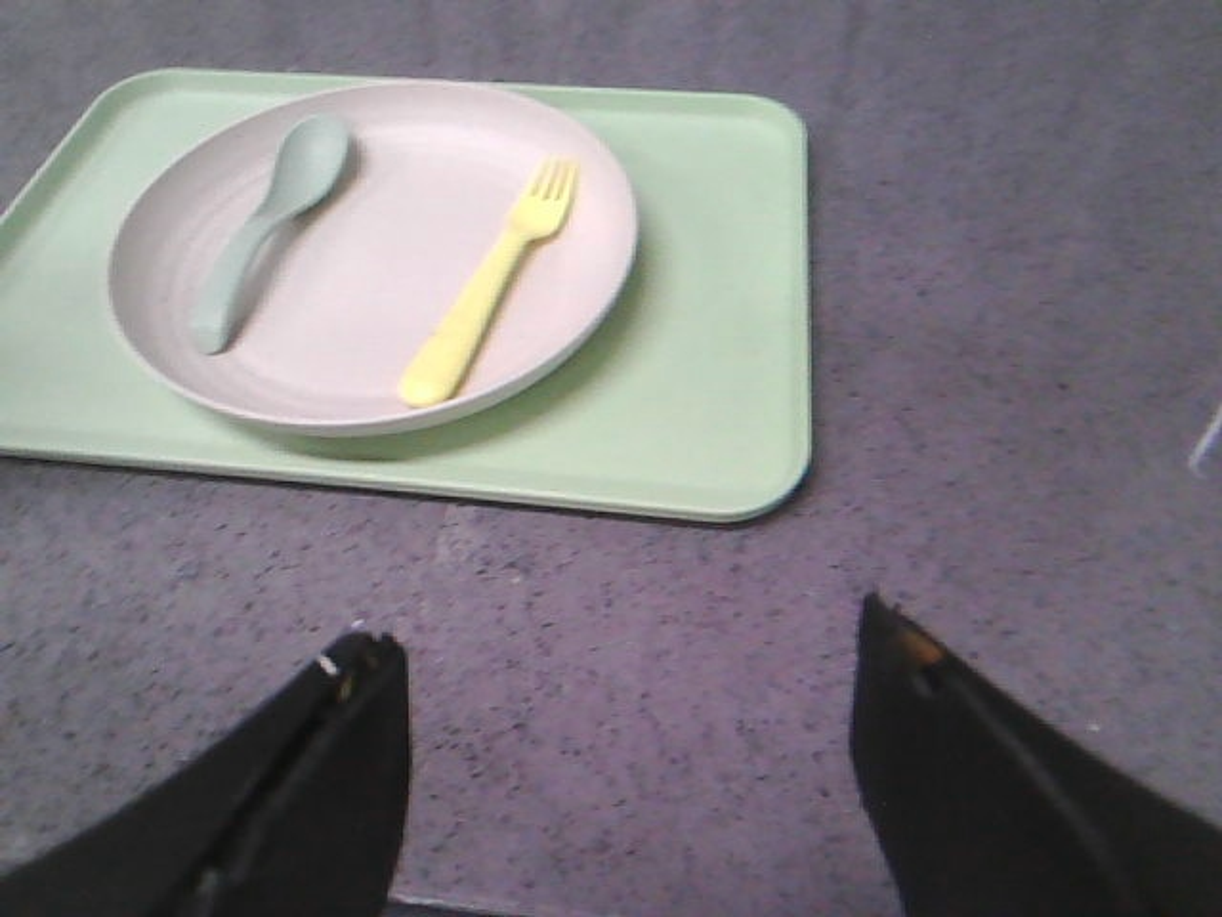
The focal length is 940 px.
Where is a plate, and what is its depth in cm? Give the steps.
Pixel: (354, 285)
Opposite edges: (112, 297), (636, 222)
Apparent span = sqrt((636 - 112)^2 + (297 - 222)^2) = 529 px
Actual span: about 21.7 cm
Depth = focal length * actual span / apparent span = 940 * 21.7 / 529 = 38.6 cm
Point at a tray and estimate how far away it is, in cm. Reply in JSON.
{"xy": [676, 419], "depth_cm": 36.6}
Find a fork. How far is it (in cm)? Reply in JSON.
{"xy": [434, 373], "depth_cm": 37.1}
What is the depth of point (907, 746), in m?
0.097
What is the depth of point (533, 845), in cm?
27.4
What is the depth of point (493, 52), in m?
0.544
